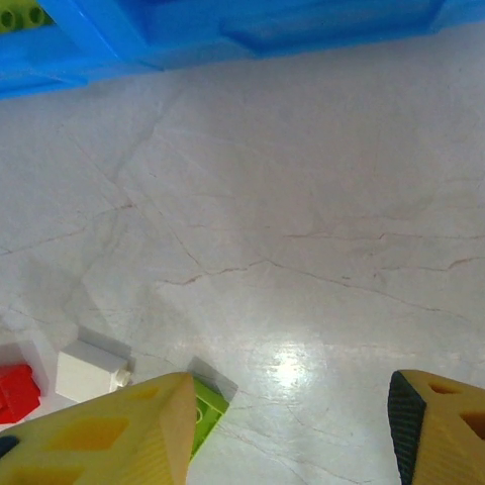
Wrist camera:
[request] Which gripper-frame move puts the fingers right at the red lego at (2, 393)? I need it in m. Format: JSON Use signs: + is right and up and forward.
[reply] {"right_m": -0.18, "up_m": -0.12, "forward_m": 0.11}
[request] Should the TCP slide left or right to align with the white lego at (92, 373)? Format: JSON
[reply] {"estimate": "left"}
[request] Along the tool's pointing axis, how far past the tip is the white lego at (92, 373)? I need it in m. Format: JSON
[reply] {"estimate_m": 0.11}
